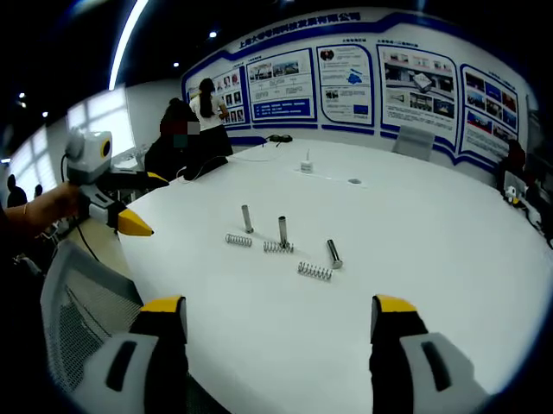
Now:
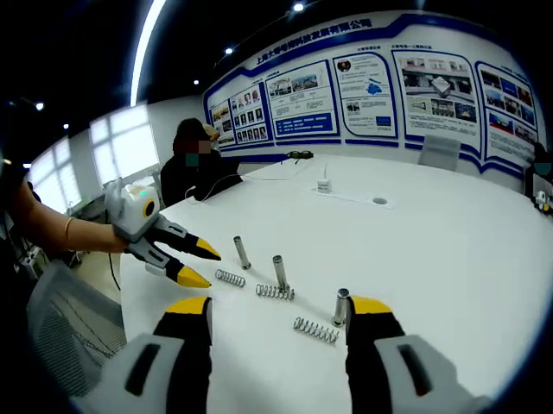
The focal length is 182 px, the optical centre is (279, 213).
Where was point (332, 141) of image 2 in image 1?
[308, 126]
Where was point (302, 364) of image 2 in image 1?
[310, 296]
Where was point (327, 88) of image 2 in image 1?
[307, 75]
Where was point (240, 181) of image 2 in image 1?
[226, 162]
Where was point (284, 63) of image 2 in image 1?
[267, 48]
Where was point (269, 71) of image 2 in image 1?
[251, 55]
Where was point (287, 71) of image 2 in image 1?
[269, 56]
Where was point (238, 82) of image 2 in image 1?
[218, 65]
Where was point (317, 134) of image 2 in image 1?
[294, 119]
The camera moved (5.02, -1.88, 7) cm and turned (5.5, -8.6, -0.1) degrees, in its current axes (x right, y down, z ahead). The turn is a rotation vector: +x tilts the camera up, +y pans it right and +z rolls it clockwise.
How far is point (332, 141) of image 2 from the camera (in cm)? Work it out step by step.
Match in image 1: (308, 126)
Lens distortion: too large to triangulate
Estimated depth: about 225.6 cm
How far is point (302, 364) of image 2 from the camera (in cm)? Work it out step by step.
Match in image 1: (310, 296)
Lens distortion: too large to triangulate
Estimated depth: about 13.5 cm
